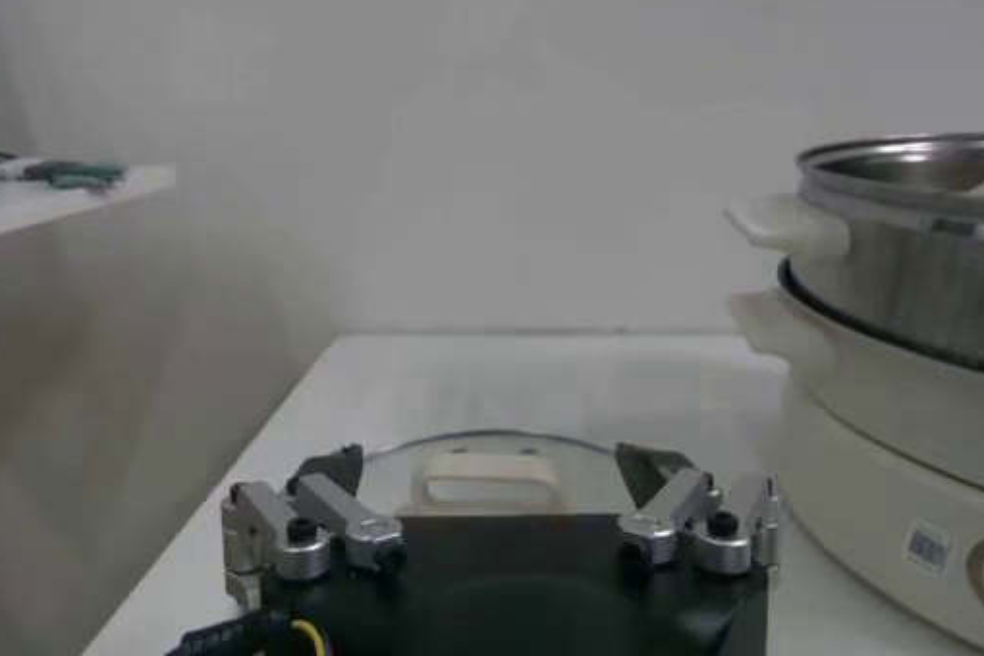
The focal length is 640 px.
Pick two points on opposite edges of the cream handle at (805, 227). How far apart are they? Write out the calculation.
True size: about 7.2 cm
Edge pixels: (729, 207), (850, 240)
Size in the image = sqrt((850 - 729)^2 + (240 - 207)^2) = 125 px
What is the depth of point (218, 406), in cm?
78.7
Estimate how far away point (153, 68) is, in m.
0.665
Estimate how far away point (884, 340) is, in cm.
29.9
